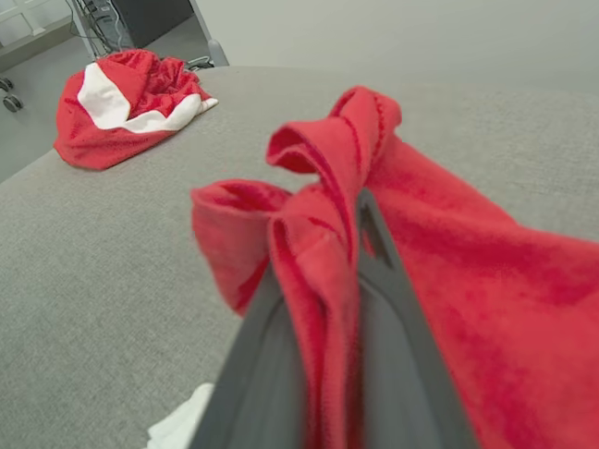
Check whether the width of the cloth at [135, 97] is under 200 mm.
Yes
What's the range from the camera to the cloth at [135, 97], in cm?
Approximately 44.5 cm.
